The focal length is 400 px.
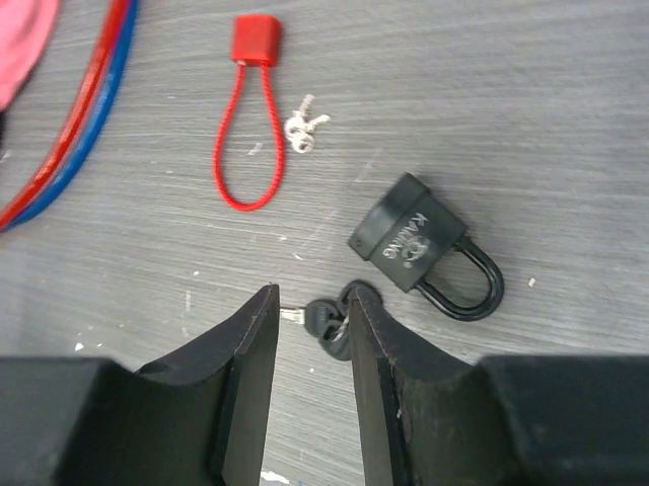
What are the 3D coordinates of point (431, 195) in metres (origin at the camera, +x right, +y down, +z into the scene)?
(0.063, -0.029, 0.225)

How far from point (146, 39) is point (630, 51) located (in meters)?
0.36

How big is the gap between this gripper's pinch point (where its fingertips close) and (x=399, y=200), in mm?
102

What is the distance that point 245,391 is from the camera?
0.08 meters

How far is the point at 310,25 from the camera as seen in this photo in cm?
28.2

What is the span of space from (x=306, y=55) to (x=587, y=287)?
0.23m

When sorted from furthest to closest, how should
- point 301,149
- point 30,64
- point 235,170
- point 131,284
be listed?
point 30,64 > point 131,284 > point 235,170 > point 301,149

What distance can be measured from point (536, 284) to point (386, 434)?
194 mm

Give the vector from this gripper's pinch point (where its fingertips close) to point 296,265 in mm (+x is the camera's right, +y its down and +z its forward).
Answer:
(-14, -5, 138)

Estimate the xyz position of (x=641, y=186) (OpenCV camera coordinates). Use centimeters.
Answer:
(16.5, -3.1, 20.1)

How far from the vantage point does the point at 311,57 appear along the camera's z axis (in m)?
0.28

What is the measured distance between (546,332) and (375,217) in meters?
0.11

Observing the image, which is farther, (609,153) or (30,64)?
(30,64)

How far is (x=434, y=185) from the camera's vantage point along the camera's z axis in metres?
0.25

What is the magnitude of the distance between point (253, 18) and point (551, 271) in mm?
256

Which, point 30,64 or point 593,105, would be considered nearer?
point 593,105

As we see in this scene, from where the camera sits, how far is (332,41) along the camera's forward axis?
27.5 cm

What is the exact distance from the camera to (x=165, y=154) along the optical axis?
34.3cm

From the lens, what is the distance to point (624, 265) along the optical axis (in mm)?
204

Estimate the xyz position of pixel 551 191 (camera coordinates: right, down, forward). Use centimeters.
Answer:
(12.8, -3.1, 21.9)

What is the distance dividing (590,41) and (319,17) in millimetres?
168

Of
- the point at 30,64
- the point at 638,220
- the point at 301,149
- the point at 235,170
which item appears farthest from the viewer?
the point at 30,64

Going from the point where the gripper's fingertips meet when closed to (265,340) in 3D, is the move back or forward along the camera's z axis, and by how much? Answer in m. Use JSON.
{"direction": "back", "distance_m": 0.043}

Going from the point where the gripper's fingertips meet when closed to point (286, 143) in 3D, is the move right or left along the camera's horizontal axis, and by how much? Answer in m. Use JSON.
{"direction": "left", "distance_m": 0.022}

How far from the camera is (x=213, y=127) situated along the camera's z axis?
32.0cm

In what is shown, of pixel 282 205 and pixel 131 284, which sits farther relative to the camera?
pixel 131 284

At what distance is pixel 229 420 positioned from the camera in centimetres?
6.6
